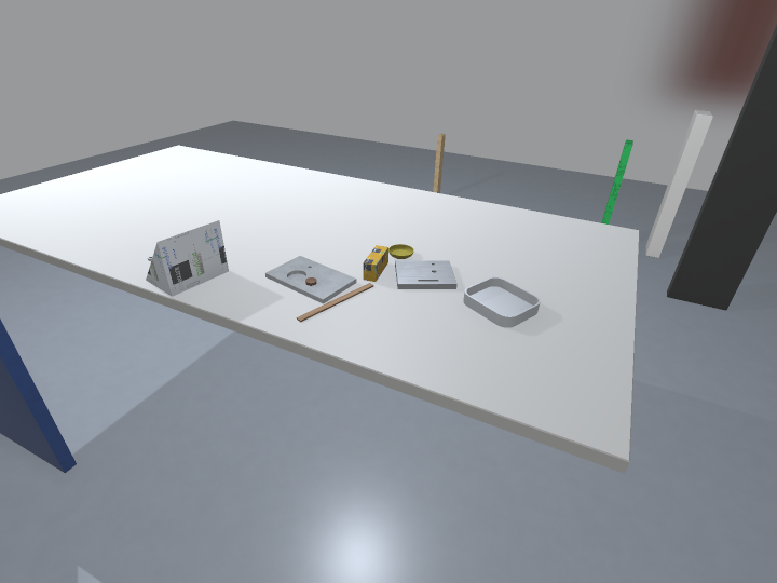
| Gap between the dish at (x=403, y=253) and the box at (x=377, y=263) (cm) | 2 |
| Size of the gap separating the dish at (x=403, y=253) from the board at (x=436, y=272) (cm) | 2 |
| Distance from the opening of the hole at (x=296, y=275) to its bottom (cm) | 1 |
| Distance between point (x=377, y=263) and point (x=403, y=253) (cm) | 16 |
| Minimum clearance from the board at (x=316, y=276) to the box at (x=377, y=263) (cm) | 2 |
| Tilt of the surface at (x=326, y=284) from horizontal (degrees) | 0 |
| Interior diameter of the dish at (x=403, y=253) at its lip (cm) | 6 |
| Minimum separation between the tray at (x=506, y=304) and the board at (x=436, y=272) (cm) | 4 |
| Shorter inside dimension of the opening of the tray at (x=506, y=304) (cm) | 12 |
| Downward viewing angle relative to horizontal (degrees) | 32 |
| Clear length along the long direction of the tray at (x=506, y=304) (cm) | 13 |
